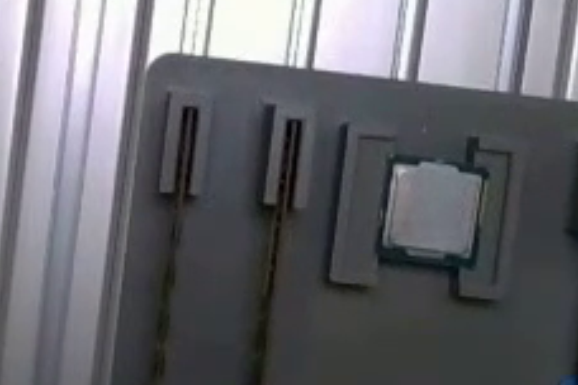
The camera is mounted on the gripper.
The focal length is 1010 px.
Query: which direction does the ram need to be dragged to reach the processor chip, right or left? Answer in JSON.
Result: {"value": "right"}
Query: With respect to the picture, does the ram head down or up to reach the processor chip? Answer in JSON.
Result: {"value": "up"}
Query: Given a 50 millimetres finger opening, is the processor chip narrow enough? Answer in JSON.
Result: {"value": true}
